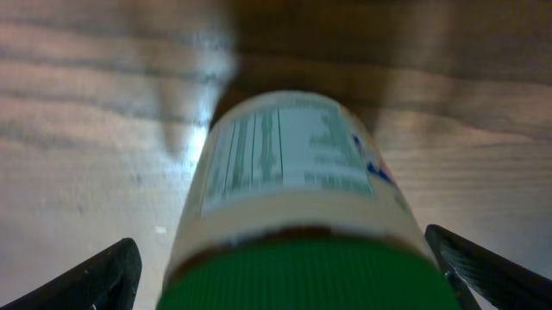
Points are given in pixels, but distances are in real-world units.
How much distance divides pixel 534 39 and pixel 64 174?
0.182 metres

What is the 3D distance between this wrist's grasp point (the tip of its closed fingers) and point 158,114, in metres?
0.066

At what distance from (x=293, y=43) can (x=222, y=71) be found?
25mm

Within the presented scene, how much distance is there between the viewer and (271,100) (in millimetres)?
89

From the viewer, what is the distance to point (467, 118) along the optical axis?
0.347 feet

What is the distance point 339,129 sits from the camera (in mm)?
76

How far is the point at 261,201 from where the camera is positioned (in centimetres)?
5.5

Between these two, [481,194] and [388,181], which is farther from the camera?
[481,194]

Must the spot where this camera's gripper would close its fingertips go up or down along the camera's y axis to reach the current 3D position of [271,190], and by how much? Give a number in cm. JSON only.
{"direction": "up", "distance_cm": 2.7}

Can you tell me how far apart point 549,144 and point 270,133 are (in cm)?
12.1

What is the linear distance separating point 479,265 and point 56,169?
0.154 metres

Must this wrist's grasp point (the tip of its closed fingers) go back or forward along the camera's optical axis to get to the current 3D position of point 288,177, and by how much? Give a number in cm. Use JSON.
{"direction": "back", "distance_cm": 3.6}

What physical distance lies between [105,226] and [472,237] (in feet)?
0.642

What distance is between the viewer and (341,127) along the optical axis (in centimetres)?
7.8

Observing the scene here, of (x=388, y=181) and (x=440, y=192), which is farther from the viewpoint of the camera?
(x=440, y=192)

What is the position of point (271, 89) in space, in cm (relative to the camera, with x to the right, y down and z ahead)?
(-0.1, -2.3, 9.8)

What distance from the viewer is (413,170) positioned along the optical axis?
12.2 centimetres

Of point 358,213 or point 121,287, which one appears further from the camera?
point 121,287

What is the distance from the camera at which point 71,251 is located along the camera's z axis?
0.510 feet

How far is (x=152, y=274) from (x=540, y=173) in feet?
0.687

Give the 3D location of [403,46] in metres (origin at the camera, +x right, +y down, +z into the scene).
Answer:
(0.042, -0.035, 0.089)

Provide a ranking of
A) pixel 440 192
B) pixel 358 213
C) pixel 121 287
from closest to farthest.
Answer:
pixel 358 213
pixel 121 287
pixel 440 192

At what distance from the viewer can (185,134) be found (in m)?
0.109

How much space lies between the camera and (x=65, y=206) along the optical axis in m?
0.133

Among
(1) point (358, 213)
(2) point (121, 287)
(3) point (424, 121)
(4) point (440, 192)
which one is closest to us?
(1) point (358, 213)

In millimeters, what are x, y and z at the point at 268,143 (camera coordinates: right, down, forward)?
(-1, -3, 70)

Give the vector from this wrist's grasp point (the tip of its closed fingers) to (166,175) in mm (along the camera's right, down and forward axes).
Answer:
(-46, -26, 27)
